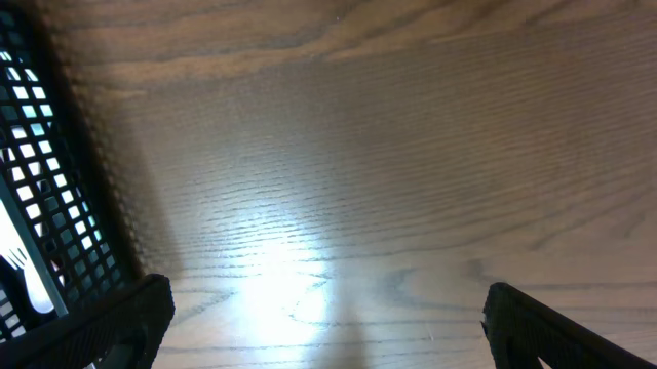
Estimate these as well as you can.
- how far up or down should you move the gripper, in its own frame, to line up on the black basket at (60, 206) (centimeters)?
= 3.9 down
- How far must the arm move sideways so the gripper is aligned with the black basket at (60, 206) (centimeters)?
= 18.5 to the left
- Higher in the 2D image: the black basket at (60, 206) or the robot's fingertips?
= the black basket at (60, 206)
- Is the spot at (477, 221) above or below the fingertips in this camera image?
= above
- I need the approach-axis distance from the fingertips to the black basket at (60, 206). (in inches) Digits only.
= 5.0
